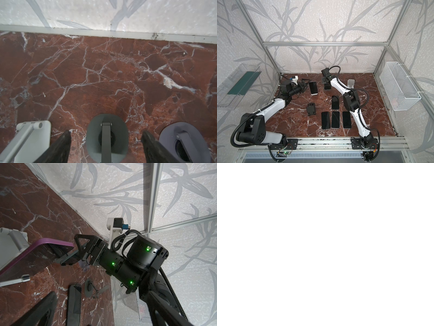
### Exercise: find the lateral displacement from the fingertips to the purple phone near 28,260. (in cm) Answer in JSON. Use signs: + is right.
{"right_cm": -11.5}

### remaining end effector advance to the purple phone near 28,260 in cm? Answer in JSON.
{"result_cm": 5.9}

